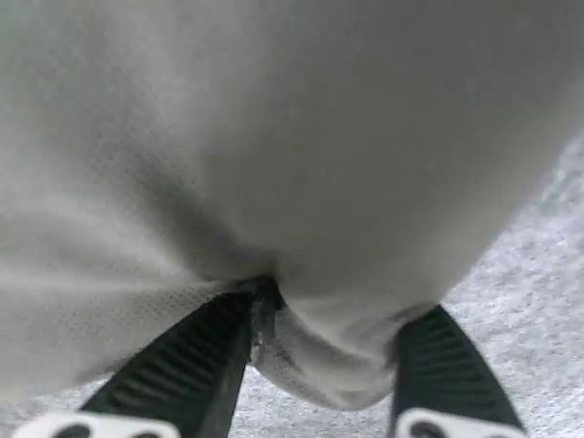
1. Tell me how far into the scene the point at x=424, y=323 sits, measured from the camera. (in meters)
0.111 m.
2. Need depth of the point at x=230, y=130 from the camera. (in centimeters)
9.1 cm.
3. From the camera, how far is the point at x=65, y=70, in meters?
0.082 m.
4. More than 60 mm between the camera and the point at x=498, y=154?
Yes.
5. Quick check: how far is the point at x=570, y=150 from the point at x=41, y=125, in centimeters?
11.3 cm.
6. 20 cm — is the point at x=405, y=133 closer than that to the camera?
Yes.
